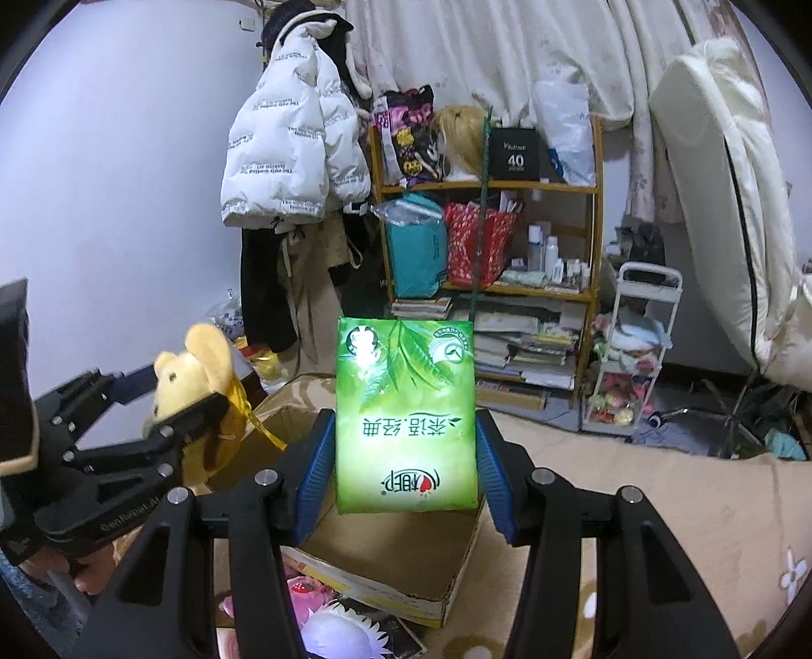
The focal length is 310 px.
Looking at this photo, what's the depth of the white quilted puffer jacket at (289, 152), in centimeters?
65.6 cm.

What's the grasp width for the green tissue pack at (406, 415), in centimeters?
4.8 cm.

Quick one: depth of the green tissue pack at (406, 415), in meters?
0.103 m.

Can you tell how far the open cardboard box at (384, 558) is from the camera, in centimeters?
26.8 cm.

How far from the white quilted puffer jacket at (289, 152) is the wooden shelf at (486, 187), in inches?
21.3 in.

